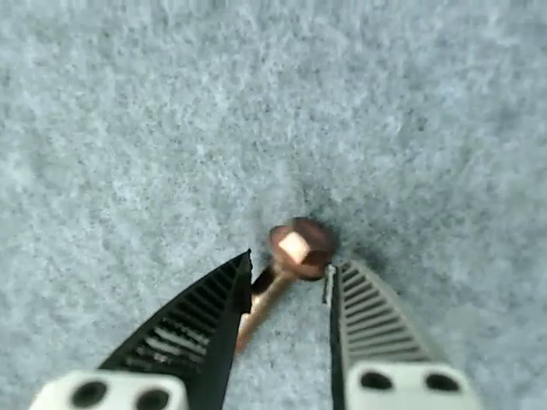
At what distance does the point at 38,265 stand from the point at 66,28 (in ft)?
0.261

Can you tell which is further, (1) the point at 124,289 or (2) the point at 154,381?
(1) the point at 124,289

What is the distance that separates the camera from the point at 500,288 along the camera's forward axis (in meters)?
0.116

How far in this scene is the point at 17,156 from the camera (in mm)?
122

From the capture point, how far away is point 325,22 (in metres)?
0.098

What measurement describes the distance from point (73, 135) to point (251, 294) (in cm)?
7.3

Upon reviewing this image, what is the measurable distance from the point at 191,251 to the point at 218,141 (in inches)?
1.49

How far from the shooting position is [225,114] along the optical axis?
0.109 m

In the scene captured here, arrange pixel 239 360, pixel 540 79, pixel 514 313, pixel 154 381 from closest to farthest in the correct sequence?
1. pixel 154 381
2. pixel 540 79
3. pixel 514 313
4. pixel 239 360

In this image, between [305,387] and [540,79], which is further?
[305,387]

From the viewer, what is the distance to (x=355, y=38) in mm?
98

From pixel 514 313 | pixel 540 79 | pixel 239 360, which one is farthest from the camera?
pixel 239 360

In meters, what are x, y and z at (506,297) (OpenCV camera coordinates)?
(0.071, 0.028, 0.117)

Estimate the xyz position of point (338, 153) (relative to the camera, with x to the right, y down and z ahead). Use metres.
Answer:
(0.018, -0.015, 0.109)

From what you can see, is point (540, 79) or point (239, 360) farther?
point (239, 360)

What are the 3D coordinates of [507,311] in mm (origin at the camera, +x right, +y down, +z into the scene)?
(72, 33, 119)

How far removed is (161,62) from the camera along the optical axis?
106 mm

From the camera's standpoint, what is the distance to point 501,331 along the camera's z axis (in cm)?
12.1

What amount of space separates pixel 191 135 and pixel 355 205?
0.170 feet

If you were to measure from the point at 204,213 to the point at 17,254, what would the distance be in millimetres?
71

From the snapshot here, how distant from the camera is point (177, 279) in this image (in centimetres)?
13.0

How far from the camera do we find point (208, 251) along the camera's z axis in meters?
0.125
